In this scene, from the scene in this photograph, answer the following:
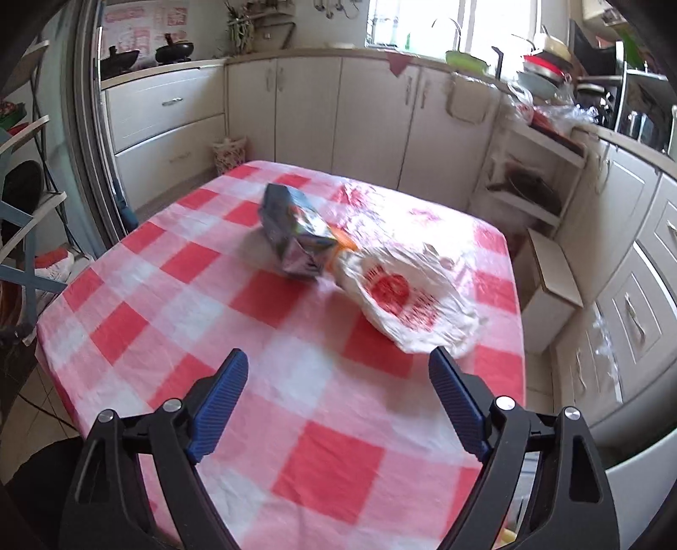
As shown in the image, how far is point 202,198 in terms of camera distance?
13.87 inches

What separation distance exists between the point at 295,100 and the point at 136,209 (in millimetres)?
984

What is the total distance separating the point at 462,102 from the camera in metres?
0.743

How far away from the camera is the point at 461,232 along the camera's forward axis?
0.341 meters

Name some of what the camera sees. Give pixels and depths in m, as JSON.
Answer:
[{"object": "creased foil packet", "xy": [297, 235], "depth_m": 0.214}, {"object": "limp plastic bag", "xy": [406, 296], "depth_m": 0.239}, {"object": "checked table", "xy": [270, 296], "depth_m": 0.232}]

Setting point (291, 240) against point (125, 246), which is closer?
point (291, 240)

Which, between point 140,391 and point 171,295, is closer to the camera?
point 140,391

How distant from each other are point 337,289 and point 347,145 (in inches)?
45.72

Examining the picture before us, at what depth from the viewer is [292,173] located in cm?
43.3

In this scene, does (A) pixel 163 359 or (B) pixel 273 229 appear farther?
(B) pixel 273 229

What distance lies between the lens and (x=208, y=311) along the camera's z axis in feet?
0.689

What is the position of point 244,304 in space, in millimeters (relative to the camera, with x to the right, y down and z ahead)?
(-84, 18, 221)

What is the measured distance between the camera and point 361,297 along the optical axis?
20.5 cm

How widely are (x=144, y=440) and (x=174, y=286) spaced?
20.5 centimetres

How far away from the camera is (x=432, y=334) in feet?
0.665

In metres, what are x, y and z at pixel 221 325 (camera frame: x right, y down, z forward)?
(-0.098, 0.035, 0.201)

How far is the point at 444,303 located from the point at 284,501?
0.216 m

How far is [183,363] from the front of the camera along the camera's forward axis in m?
0.171
